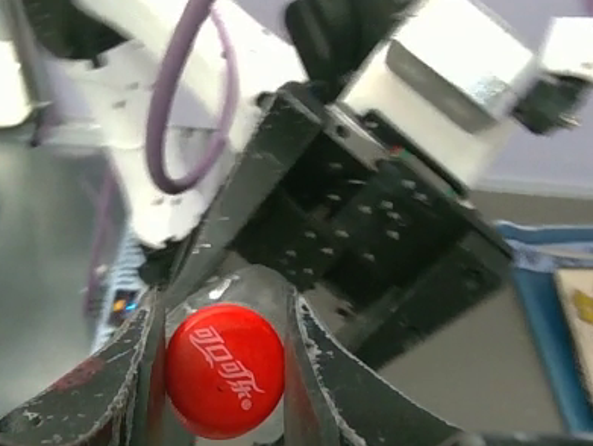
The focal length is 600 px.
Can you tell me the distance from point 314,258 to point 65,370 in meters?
0.484

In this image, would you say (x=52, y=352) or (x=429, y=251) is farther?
(x=52, y=352)

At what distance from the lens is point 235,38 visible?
0.373 metres

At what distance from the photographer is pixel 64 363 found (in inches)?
25.29

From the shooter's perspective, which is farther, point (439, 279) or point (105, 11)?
point (105, 11)

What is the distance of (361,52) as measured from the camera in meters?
0.283

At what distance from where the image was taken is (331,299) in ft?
0.900

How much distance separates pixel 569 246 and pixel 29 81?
783mm

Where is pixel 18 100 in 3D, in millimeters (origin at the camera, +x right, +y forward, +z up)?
(-433, 893, 191)

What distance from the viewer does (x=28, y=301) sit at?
0.688 meters

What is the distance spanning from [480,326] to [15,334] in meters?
0.547

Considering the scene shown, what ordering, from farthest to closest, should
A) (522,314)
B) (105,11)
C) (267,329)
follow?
(522,314), (105,11), (267,329)

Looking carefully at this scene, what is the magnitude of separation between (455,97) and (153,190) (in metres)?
0.400

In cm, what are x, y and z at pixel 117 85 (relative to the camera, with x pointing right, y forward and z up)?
(-15.0, 48.8, 11.5)

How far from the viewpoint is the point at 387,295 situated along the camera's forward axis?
0.816 feet

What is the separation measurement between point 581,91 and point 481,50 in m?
0.033

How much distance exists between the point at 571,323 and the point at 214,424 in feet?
2.277

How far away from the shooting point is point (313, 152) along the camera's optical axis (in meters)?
0.239

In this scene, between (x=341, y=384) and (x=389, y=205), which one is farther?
(x=389, y=205)

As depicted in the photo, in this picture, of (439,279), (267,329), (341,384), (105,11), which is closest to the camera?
(341,384)

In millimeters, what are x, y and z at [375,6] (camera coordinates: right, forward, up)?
(35, 273, 98)

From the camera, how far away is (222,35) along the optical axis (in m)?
0.370

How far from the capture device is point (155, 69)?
0.501 meters
